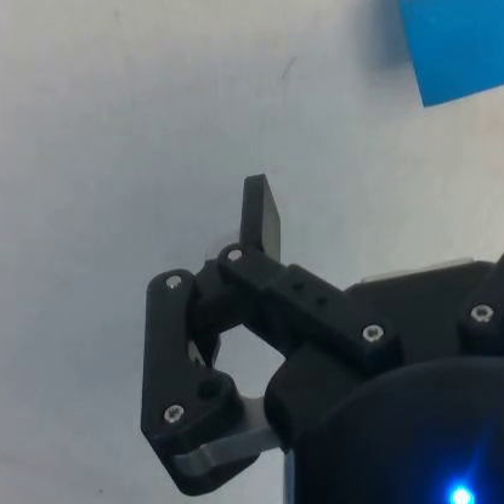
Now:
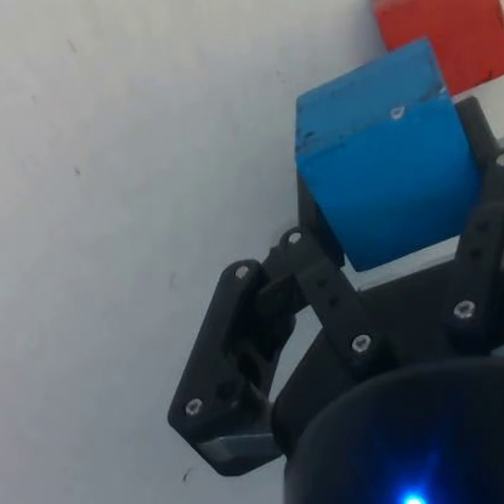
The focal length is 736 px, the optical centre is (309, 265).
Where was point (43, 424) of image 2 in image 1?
[50, 216]
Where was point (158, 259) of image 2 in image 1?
[288, 44]
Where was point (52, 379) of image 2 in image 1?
[87, 163]
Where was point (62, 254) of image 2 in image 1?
[171, 1]
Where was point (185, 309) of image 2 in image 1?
[290, 117]
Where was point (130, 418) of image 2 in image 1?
[163, 234]
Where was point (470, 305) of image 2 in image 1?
moved
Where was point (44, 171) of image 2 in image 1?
out of view
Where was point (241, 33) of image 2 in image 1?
out of view
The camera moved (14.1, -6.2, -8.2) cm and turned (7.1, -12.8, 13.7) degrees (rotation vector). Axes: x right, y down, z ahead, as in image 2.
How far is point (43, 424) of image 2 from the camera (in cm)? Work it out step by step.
Same point in image 1: (50, 216)
Lens distortion: small
Corrected for the turn = (50, 216) rotated by (-7.1, 12.8, -13.7) degrees = (229, 348)
Disparity in x = 229 - 43 = 186 px
Pixels from centre = 229 - 309 = -80 px
Depth = (focal length × move right - pixels from centre × move ahead) / disparity = (736 × 14.1 - (-80) × (-8.2)) / 186 = (10377.6 - 656) / 186 = 9721.6 / 186 = 52.3 cm
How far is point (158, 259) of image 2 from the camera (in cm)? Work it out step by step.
Same point in image 1: (288, 44)
Lens distortion: small
Corrected for the turn = (288, 44) rotated by (-7.1, 12.8, -13.7) degrees = (410, 129)
Disparity in x = 410 - 158 = 252 px
Pixels from centre = 410 - 309 = 101 px
Depth = (focal length × move right - pixels from centre × move ahead) / disparity = (736 × 14.1 - 101 × (-8.2)) / 252 = (10377.6 - (-828.2)) / 252 = 11205.8 / 252 = 44.5 cm
